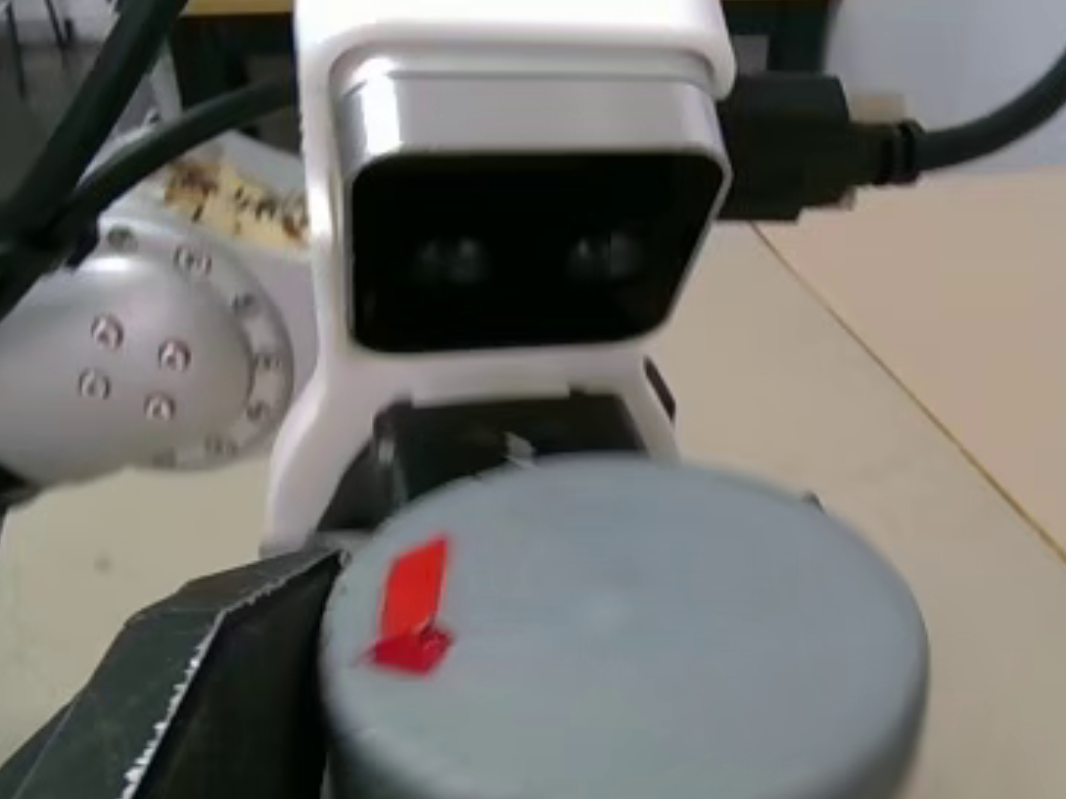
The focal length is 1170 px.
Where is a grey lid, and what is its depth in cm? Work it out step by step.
Pixel: (668, 715)
Endpoints: (321, 682), (923, 682)
Size in pixels = 923 - 321 = 602 px
True size: about 4.3 cm
Depth = focal length * true size / size in pixels = 1170 * 4.3 / 602 = 8.4 cm
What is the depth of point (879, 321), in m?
0.580
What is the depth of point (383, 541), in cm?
9.9
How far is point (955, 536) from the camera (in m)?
0.438
